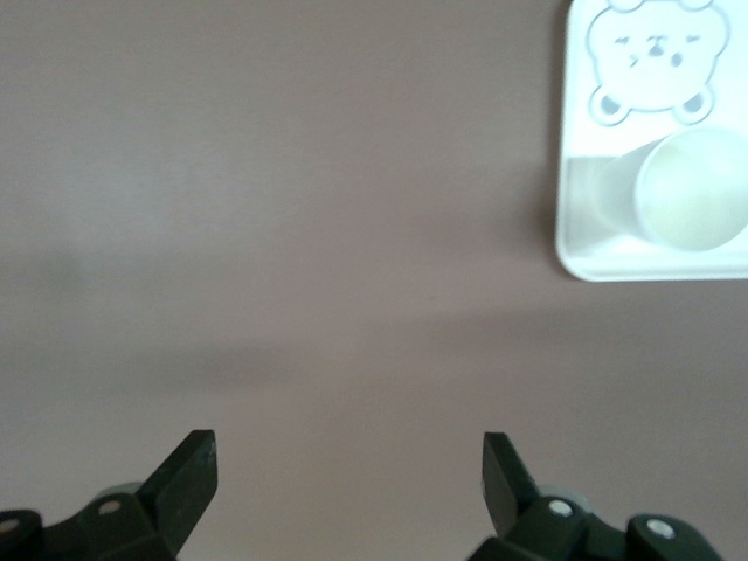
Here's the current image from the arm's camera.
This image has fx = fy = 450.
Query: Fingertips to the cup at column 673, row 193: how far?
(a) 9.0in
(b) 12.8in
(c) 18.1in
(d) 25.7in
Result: b
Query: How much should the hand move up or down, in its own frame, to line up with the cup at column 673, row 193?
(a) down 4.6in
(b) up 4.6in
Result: b
